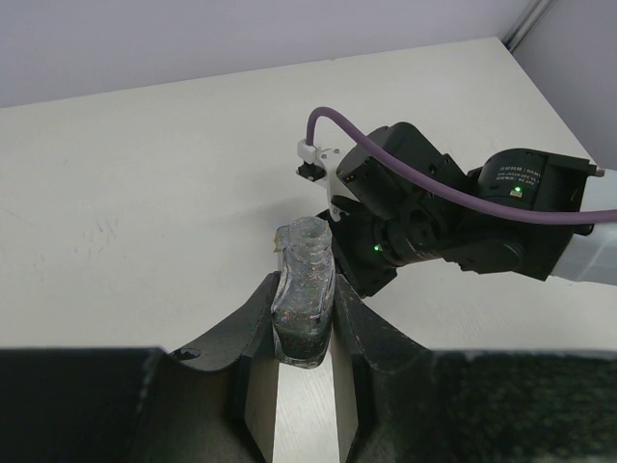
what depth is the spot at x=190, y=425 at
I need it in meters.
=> 0.047 m
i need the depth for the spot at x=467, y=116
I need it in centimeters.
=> 68.8 cm
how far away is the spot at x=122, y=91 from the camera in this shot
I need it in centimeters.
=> 57.2 cm
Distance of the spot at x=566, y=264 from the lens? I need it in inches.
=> 9.5 in
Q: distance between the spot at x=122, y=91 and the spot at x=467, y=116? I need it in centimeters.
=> 58.5 cm
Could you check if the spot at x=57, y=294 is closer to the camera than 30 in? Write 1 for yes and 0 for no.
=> 1
